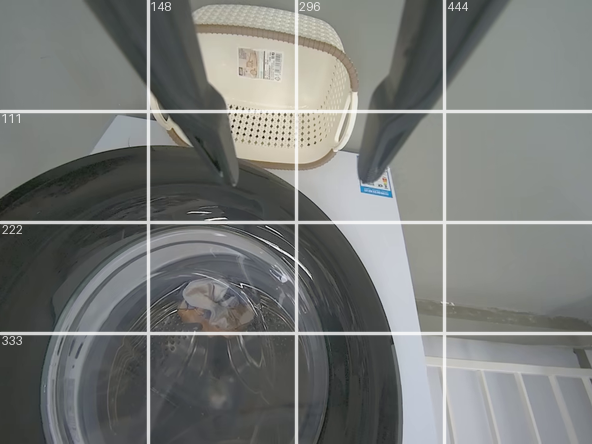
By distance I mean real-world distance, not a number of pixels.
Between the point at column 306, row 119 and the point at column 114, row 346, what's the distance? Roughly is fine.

approximately 49 centimetres

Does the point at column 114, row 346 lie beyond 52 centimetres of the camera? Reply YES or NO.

NO

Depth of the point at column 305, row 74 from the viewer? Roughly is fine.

approximately 53 centimetres

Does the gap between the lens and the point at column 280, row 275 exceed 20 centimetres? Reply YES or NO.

YES

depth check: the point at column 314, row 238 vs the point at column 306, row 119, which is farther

the point at column 306, row 119

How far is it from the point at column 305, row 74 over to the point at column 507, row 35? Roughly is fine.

approximately 32 centimetres

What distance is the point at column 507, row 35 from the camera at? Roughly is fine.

approximately 47 centimetres

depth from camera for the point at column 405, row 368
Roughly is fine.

approximately 40 centimetres

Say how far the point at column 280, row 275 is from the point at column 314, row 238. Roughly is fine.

approximately 8 centimetres

